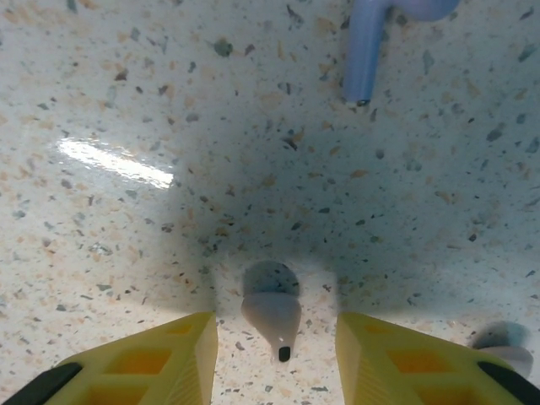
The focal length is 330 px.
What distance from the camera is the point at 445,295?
94mm

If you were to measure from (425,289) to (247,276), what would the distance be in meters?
0.051

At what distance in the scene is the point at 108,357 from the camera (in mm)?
66

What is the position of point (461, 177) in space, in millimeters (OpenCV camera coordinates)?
(45, -7, 78)

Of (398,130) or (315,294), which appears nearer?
(398,130)

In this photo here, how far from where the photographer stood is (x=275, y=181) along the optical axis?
0.080 metres

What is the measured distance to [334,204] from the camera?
82mm

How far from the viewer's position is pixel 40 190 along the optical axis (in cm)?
8.3

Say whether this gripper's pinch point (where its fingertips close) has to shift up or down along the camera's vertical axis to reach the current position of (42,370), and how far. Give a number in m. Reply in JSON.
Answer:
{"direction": "down", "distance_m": 0.023}

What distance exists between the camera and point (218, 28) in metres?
0.066

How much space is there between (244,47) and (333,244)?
2.05 inches

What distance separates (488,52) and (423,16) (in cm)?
1.9

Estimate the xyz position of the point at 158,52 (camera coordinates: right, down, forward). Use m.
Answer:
(-0.023, -0.032, 0.068)

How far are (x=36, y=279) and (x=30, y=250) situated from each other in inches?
0.42

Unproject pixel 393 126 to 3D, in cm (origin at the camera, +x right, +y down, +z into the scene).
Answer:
(2.7, -1.8, 7.3)

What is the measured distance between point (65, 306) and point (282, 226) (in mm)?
72

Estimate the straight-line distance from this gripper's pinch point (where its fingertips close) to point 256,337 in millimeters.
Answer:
14

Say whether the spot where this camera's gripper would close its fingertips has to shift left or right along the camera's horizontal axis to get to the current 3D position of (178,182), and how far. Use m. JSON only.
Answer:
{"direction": "left", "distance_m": 0.024}

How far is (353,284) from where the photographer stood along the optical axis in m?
0.093

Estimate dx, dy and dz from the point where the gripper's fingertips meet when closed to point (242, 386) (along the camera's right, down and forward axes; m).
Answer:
(-0.011, 0.028, 0.021)

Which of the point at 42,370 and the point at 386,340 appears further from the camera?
the point at 42,370

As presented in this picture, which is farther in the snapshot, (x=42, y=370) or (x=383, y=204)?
(x=42, y=370)

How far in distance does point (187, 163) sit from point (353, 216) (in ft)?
0.140

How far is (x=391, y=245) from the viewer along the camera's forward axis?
87 mm

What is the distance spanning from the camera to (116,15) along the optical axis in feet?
0.214
